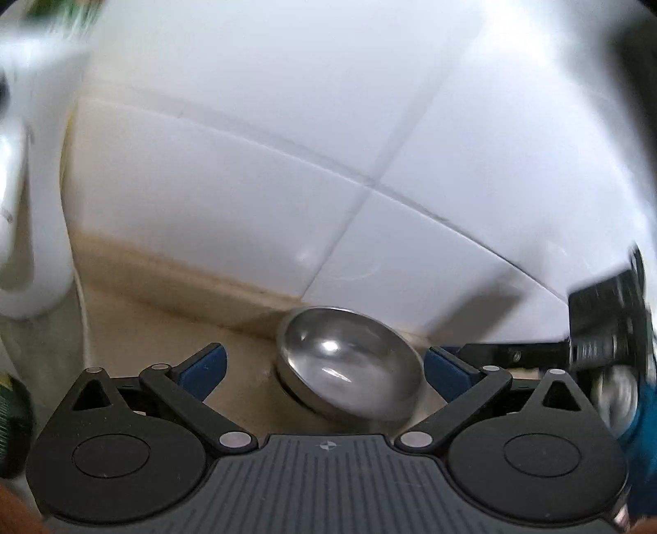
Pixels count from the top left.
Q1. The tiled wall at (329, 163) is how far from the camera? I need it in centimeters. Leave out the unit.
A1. 25.4

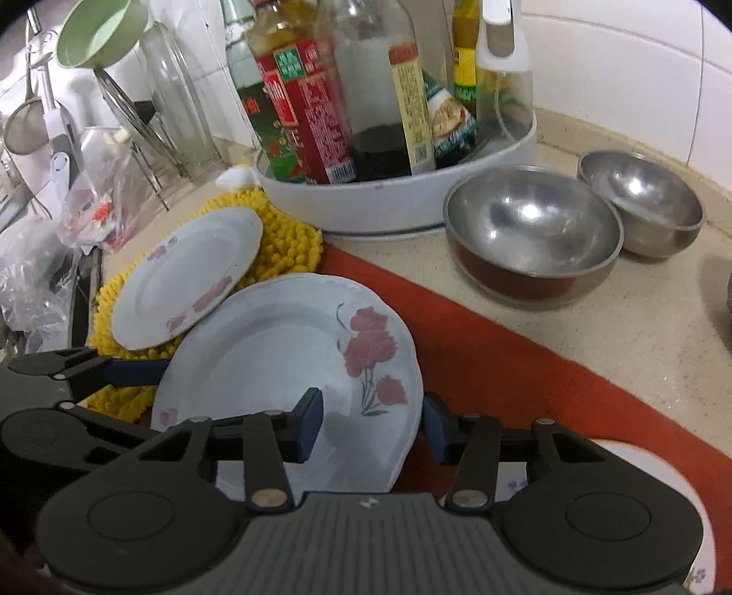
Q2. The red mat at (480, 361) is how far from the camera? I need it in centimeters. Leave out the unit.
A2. 18.4

